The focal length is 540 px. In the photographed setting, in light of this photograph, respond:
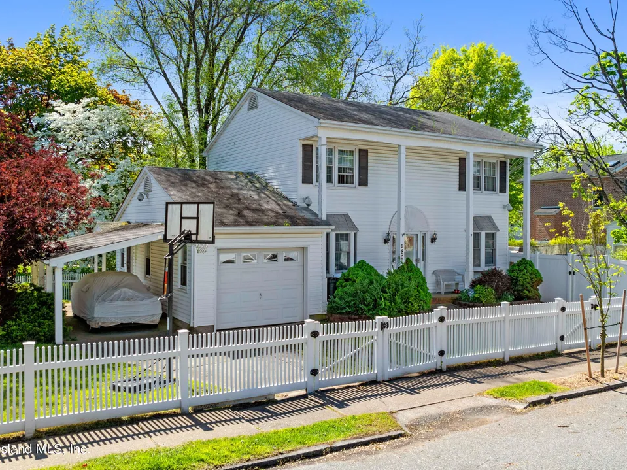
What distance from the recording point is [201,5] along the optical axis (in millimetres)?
26821

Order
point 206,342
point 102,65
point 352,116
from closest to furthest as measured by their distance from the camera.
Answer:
1. point 206,342
2. point 352,116
3. point 102,65

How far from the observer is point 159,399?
318 inches

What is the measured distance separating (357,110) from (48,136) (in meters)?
14.4

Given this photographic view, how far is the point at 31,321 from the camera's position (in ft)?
42.1

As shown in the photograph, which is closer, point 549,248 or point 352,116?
point 352,116

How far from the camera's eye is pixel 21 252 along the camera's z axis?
508 inches

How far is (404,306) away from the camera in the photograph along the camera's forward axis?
14.9m

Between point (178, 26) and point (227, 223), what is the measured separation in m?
17.2

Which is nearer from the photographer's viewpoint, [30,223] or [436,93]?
[30,223]

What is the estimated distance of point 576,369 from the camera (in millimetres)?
11006

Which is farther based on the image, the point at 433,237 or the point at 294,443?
the point at 433,237

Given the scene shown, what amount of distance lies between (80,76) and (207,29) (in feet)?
26.9

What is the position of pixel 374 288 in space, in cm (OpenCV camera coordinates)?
(172, 150, 1496)

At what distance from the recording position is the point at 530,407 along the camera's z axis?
8808 millimetres

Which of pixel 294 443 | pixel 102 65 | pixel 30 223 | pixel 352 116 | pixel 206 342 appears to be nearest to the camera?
pixel 294 443

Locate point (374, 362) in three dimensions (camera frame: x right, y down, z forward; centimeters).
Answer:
(115, 237, 997)

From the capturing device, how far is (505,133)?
839 inches

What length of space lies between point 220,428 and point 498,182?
1662 centimetres

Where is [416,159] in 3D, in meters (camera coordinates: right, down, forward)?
(3.67, -2.71, 19.06)

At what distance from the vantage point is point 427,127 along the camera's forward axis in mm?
19327

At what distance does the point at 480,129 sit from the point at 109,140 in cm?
1668

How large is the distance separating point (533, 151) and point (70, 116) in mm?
19992
